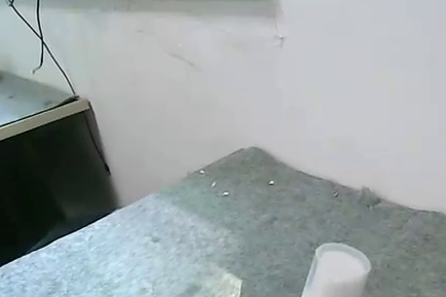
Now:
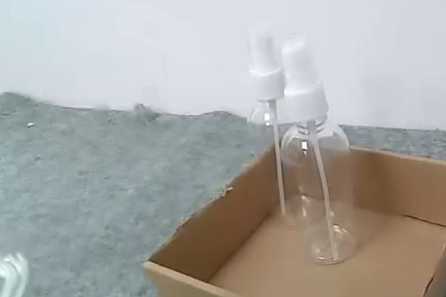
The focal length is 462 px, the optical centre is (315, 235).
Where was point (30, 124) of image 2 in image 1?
[271, 182]
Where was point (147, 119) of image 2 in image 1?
[370, 204]
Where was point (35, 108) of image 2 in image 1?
[275, 167]
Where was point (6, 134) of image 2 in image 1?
[252, 187]
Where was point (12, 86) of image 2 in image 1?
[261, 144]
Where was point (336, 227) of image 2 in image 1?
out of view
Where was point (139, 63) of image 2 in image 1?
[376, 155]
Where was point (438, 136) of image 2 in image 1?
out of view
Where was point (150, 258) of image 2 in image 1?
out of view
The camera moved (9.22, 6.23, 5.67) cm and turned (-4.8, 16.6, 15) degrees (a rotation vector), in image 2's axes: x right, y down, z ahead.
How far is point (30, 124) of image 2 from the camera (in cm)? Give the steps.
Match in image 1: (271, 182)
Lens distortion: small
Corrected for the turn = (271, 182) rotated by (4.8, -16.6, -15) degrees = (109, 170)
Shift in x = 109 - 30 = 79 px
Pixels from centre = 109 - 315 = -206 px
Depth = (focal length · move right - pixels from centre · move ahead) / shift = (462 · 9.22 - (-206) · 5.67) / 79 = (4259.64 - (-1168.02)) / 79 = 5427.66 / 79 = 68.7 cm
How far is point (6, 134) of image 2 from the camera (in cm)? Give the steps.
Match in image 1: (252, 187)
Lens distortion: small
Corrected for the turn = (252, 187) rotated by (4.8, -16.6, -15) degrees = (88, 180)
Shift in x = 88 - 6 = 82 px
Pixels from centre = 88 - 315 = -227 px
Depth = (focal length · move right - pixels from centre · move ahead) / shift = (462 · 9.22 - (-227) · 5.67) / 82 = (4259.64 - (-1287.09)) / 82 = 5546.73 / 82 = 67.6 cm
